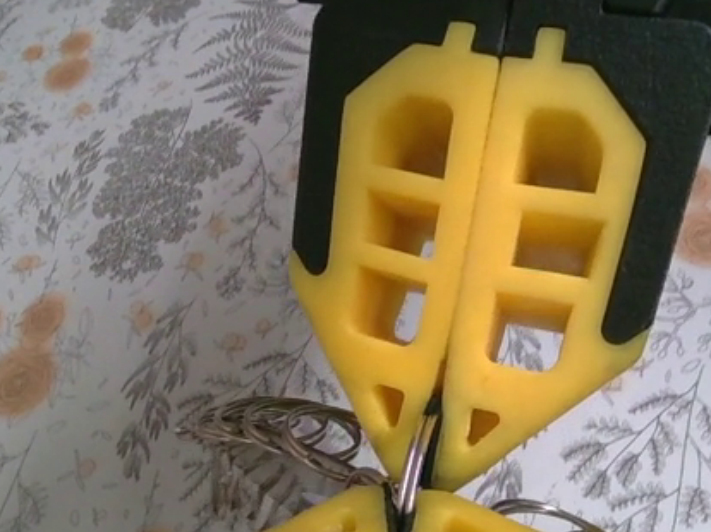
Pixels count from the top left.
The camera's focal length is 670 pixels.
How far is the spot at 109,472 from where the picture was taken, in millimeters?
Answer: The spot at 109,472 sits about 351 millimeters away.
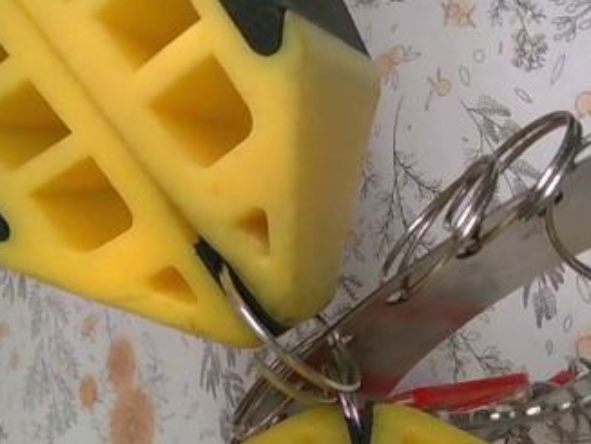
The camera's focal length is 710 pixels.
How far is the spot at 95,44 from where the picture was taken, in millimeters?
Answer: The spot at 95,44 sits about 80 millimeters away.
